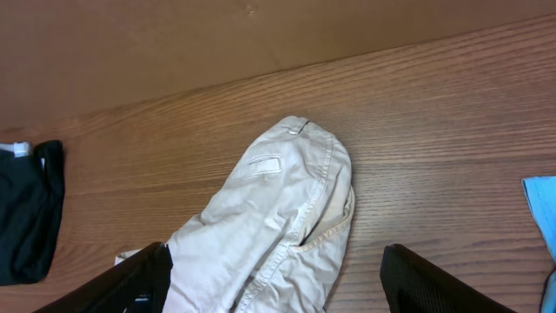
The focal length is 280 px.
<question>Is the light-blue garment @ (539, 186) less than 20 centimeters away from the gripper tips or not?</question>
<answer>No</answer>
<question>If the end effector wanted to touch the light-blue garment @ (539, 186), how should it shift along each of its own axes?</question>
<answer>Right 27.8 centimeters, down 8.1 centimeters and forward 18.5 centimeters</answer>
